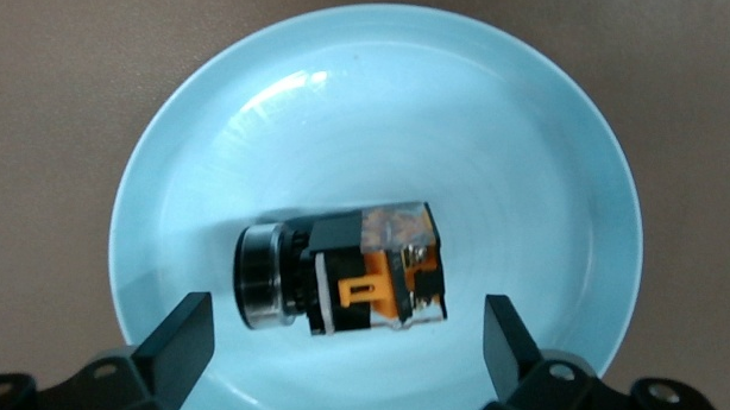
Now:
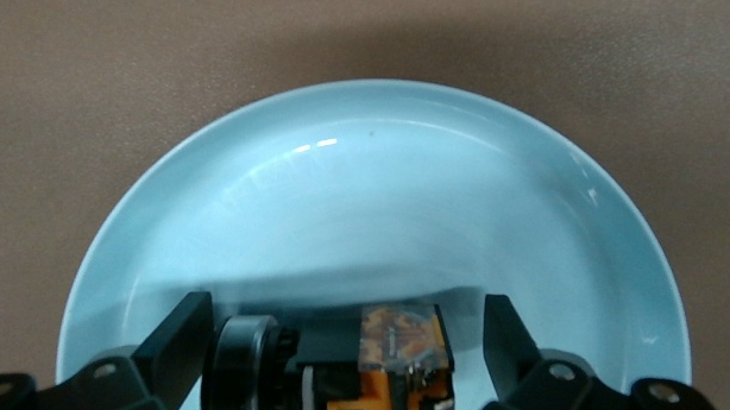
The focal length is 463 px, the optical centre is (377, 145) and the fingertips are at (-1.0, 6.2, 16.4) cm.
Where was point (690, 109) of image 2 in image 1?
[661, 27]
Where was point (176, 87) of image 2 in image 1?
[176, 31]
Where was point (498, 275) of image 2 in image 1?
[482, 182]
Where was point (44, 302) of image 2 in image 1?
[90, 232]
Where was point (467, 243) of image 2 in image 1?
[453, 152]
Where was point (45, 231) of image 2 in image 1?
[79, 172]
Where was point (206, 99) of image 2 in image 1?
[205, 40]
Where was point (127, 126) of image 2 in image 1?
[138, 71]
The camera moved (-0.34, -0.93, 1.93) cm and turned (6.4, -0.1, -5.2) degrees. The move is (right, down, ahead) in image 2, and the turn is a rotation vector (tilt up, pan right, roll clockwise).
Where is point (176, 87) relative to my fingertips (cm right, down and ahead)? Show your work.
Match in image 1: (176, 31)
Lens distortion: small
Corrected for the turn = (176, 31) rotated by (-6.4, 0.1, 5.2) degrees = (190, 67)
Disparity in y = 67 - 87 = -20 px
Pixels from centre = 67 - 145 = -78 px
Depth = (focal length * move down - pixels from centre * move ahead) / disparity = (463 * (-0.93) - (-78) * 1.93) / (-20) = (-430.59 - (-150.54)) / (-20) = -280.05 / (-20) = 14.0 cm
Right of the camera = (x - centre x) * depth / focal length = (176 - 377) * 14.0 / 463 = -6.1 cm
Down from the camera = (y - centre y) * depth / focal length = (87 - 145) * 14.0 / 463 = -1.8 cm
From the fingertips = (right, down, depth) - fingertips = (-6.1, -1.8, 14.0) - (-1.0, 6.2, 16.4) = (-5.1, -8.0, -2.4) cm
Between the fingers? no
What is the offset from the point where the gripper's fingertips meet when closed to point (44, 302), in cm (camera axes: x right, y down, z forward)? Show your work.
Match in image 1: (90, 232)
Lens distortion: small
Corrected for the turn = (90, 232) rotated by (-6.4, 0.1, 5.2) degrees = (75, 259)
Disparity in y = 259 - 302 = -43 px
Pixels from centre = 259 - 145 = 114 px
Depth = (focal length * move down - pixels from centre * move ahead) / disparity = (463 * (-0.93) - 114 * 1.93) / (-43) = (-430.59 - 220.02) / (-43) = -650.61 / (-43) = 15.1 cm
Right of the camera ≈ -11.0 cm
Down from the camera ≈ 5.2 cm
From the fingertips = (right, down, depth) - fingertips = (-11.0, 5.2, 15.1) - (-1.0, 6.2, 16.4) = (-10.0, -1.0, -1.3) cm
Between the fingers? no
